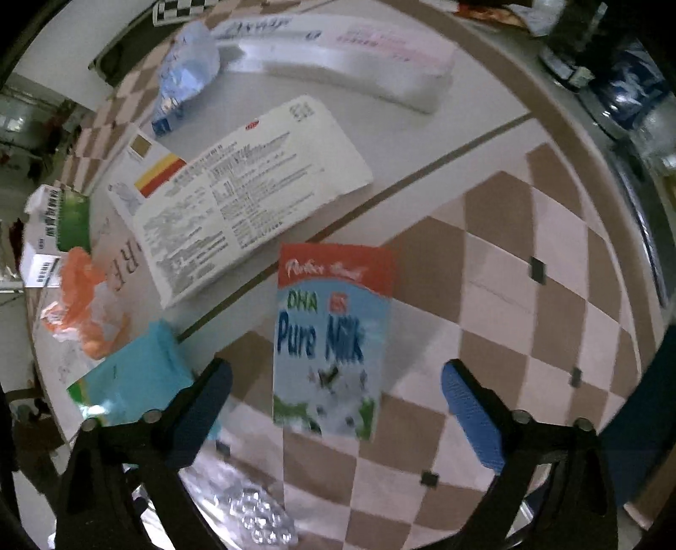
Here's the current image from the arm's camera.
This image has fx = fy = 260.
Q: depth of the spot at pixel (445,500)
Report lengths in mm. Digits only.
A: 129
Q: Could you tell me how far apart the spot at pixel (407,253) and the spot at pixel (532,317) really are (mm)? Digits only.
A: 94
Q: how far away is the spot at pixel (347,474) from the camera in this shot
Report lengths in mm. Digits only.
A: 142
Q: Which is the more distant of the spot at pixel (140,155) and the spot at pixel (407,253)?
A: spot at pixel (140,155)
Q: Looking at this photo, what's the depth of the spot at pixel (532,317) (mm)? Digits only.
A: 130
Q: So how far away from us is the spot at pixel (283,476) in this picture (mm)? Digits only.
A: 149
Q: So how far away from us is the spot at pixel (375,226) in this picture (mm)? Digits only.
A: 148
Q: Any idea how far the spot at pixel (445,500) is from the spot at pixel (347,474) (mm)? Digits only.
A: 77
